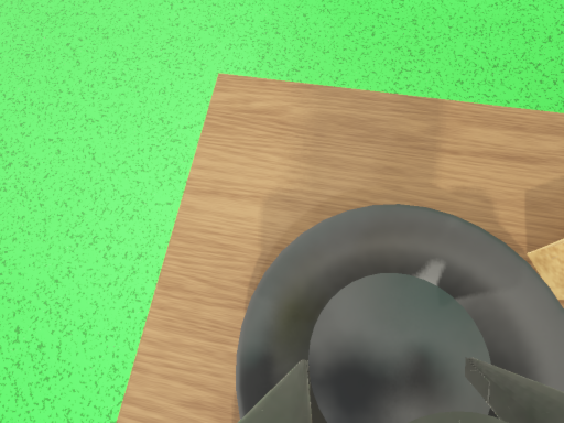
Centering the tool tip on point (x=397, y=125) calls for a sideways translation of 3.1 centimeters to the right.
Relative to the end effector, the plate located at (x=397, y=316) falls on the right.
To center on point (x=410, y=209), the arm must translate right.
To be in line with point (x=122, y=419), the fingertips should slide 14.1 centimeters to the left.
According to the wrist camera, the plate located at (x=397, y=316) sits relative to the claw's center line at 0.8 centimeters up.
Relative to the camera, the plate located at (x=397, y=316) sits at a depth of 19.1 centimeters.
